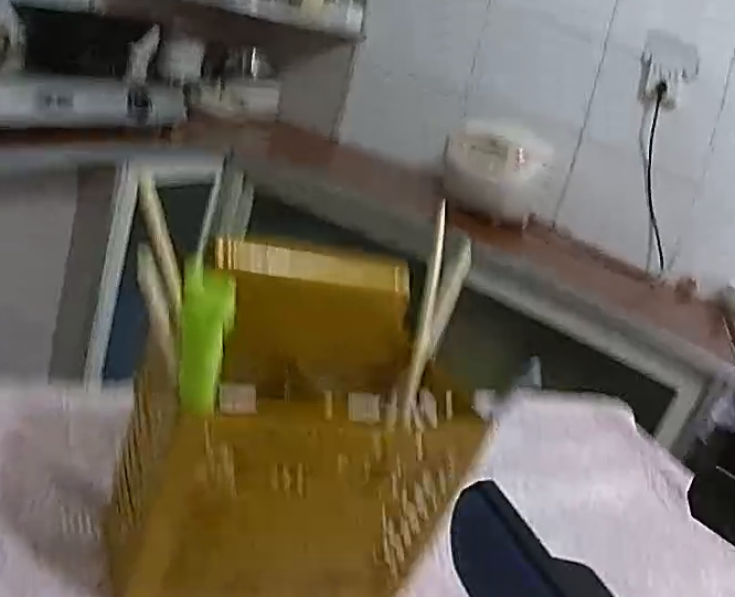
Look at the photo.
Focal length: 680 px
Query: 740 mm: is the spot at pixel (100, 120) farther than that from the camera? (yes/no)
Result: yes
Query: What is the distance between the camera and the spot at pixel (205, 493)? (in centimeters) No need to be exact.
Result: 26
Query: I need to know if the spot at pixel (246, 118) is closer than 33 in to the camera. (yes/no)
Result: no
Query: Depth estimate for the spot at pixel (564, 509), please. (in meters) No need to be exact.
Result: 0.51
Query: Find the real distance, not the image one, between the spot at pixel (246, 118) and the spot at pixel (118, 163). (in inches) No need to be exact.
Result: 28
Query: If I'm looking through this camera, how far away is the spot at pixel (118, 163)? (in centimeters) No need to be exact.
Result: 112
